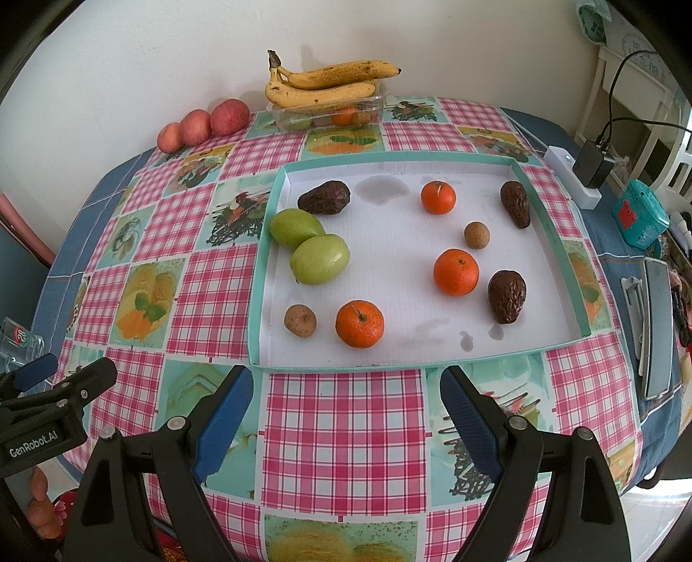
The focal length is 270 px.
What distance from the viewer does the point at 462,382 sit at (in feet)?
0.296

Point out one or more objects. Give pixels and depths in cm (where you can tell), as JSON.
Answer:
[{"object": "charger", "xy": [580, 177]}, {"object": "teal box", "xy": [639, 218]}, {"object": "phone", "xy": [658, 329]}, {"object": "clear plastic box", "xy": [328, 115]}, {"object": "shallow teal-edged white tray", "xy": [277, 181], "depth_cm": 27.4}]

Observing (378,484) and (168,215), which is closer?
(378,484)

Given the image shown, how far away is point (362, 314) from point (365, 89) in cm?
35.6

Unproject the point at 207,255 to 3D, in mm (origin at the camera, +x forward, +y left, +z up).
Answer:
(277, 159, 48)

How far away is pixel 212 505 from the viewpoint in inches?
5.99

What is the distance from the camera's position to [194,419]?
2.73 inches

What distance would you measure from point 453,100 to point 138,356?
0.673 meters

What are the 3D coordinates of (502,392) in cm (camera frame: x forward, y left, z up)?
(17.9, -12.9, -7.8)

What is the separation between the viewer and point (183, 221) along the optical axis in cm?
31.3

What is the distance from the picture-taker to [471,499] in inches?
5.52

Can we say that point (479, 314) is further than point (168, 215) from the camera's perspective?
No

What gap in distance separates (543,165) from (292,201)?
37.4 centimetres

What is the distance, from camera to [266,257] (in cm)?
23.8

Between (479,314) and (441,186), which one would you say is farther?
(441,186)

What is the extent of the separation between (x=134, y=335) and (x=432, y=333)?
0.326 m

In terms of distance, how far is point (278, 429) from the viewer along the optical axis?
0.187 metres

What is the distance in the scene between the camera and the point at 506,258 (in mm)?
229
